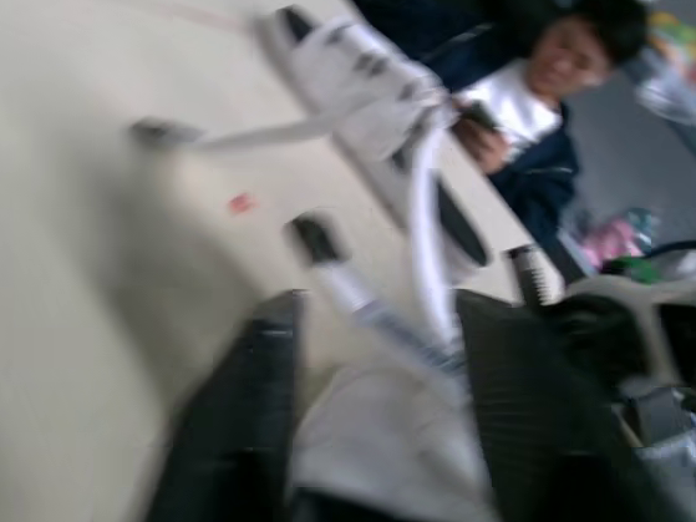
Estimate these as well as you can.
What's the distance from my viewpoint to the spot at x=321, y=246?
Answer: Close to 14.5cm.
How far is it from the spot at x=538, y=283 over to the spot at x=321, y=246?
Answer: That's roughly 15.9cm.
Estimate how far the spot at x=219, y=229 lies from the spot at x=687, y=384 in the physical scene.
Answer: Around 21.3cm.
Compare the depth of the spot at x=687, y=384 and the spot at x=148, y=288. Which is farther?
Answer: The spot at x=687, y=384 is the more distant one.
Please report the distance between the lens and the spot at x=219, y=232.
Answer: About 21.0cm from the camera.
